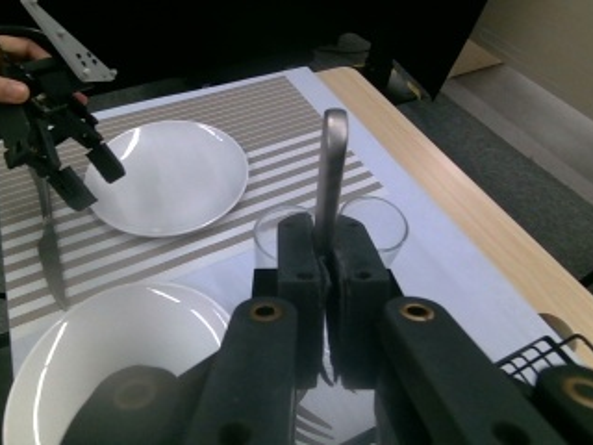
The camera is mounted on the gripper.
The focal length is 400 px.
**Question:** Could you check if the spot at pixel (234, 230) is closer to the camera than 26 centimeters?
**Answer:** No.

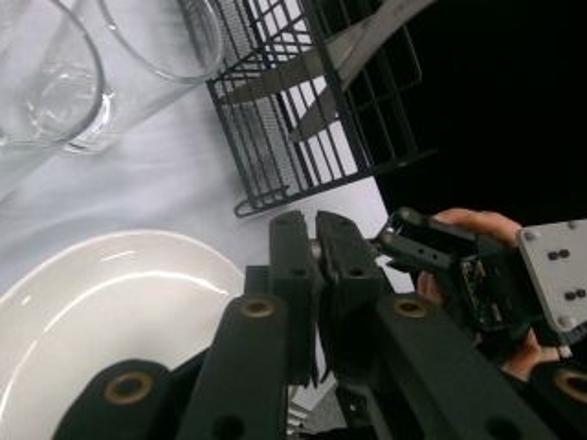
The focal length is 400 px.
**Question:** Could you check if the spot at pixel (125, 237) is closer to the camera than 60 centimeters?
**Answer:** Yes.

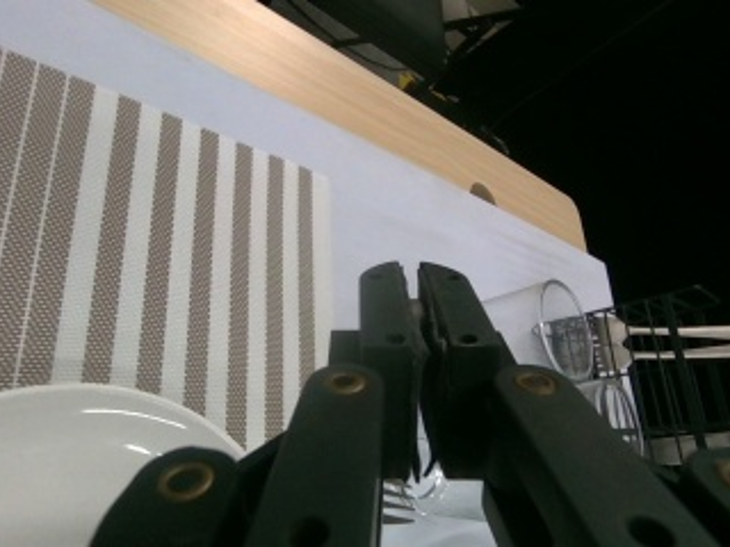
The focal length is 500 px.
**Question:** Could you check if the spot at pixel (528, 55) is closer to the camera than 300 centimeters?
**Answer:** Yes.

